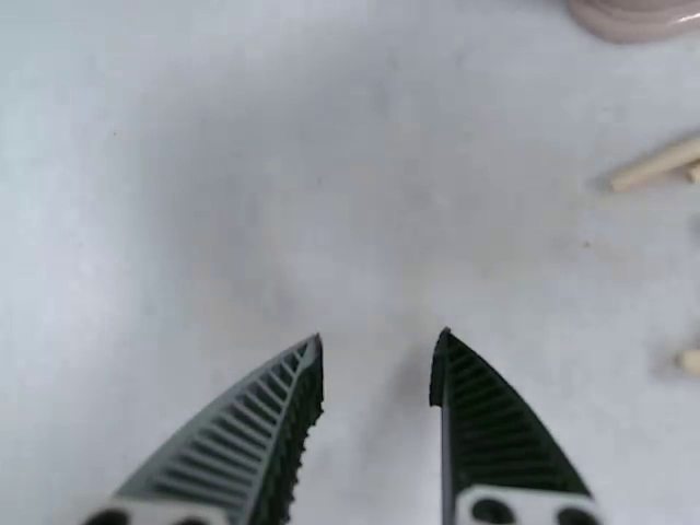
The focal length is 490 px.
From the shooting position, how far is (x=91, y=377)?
0.214 m

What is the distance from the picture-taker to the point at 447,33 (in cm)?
17.8

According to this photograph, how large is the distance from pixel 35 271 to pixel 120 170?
0.066 m

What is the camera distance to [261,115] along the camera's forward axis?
20.0 cm

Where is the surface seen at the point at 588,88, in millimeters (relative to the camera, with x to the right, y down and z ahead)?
(77, -56, 160)

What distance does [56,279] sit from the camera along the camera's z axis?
8.99 inches

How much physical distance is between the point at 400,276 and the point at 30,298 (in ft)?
0.585

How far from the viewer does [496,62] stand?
171 mm

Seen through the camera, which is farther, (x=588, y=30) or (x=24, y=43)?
(x=24, y=43)

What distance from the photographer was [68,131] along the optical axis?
9.33 inches

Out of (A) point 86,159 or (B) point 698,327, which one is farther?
(A) point 86,159

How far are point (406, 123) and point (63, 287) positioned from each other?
16.9 cm

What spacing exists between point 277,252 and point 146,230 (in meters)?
0.065

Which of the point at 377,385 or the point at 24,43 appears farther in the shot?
the point at 24,43

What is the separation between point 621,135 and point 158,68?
190mm

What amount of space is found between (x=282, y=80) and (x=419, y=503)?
0.540 feet

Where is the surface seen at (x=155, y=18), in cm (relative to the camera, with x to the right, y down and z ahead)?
(-8.9, -11.2, 22.8)

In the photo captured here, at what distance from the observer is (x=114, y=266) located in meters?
0.217

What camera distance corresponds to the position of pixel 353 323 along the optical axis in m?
0.179

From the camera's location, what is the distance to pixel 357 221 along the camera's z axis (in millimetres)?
182

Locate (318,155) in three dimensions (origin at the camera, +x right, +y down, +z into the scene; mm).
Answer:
(-12, -41, 190)
